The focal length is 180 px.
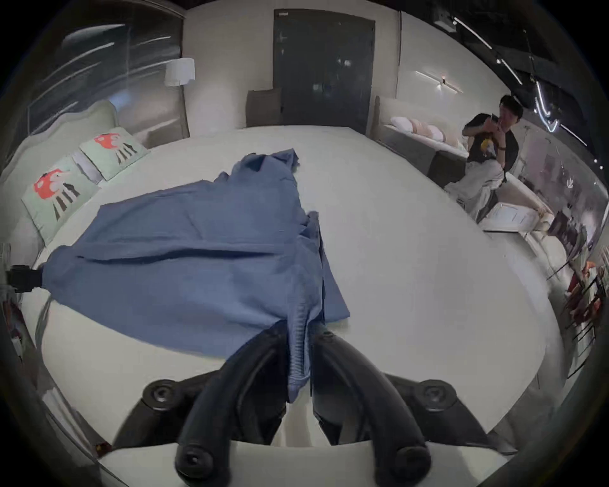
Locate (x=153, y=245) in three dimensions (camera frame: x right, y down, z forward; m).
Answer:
(-0.208, 0.002, 0.191)

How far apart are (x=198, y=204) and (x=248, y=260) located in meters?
0.169

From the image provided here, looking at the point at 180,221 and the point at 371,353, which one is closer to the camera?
the point at 371,353

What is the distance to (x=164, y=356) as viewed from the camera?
0.115 m

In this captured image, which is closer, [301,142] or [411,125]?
[301,142]

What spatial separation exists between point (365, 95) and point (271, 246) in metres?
3.043

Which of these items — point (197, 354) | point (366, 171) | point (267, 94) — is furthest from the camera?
point (267, 94)

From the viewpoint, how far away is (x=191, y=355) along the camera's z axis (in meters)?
0.116

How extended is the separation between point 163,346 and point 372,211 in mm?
340

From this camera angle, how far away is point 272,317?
14.1 cm

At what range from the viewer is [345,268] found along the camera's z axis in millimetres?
203

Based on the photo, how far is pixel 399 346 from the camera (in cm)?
13.6

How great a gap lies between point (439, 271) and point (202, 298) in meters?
0.290

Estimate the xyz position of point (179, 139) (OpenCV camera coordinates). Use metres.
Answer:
(-1.740, -1.466, 1.831)

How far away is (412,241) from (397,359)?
17.7cm

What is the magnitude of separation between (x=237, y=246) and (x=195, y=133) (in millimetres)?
2989

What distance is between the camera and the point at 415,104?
1.972 m

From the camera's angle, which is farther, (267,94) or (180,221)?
(267,94)

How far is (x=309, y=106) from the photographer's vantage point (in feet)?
6.998

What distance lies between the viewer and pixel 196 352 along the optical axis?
0.388ft

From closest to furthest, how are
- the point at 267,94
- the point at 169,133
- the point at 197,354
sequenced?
the point at 197,354
the point at 267,94
the point at 169,133

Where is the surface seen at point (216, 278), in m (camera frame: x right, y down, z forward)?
(-0.090, 0.034, 0.169)

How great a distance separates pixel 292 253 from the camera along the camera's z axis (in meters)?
0.190
